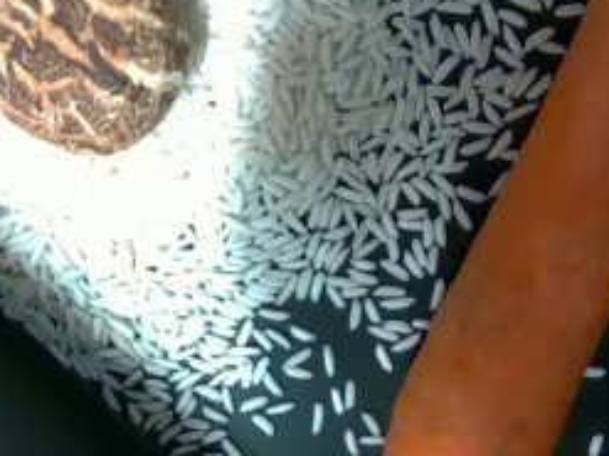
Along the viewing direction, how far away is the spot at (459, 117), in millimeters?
I'd estimate 164 millimeters.
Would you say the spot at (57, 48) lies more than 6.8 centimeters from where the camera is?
yes
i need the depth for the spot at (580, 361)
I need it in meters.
It's 0.15 meters away.
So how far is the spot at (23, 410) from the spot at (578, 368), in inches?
Approximately 4 inches.
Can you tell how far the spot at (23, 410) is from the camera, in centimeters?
The camera is 15 centimeters from the spot at (23, 410).
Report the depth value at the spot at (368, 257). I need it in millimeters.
Approximately 168 millimeters.
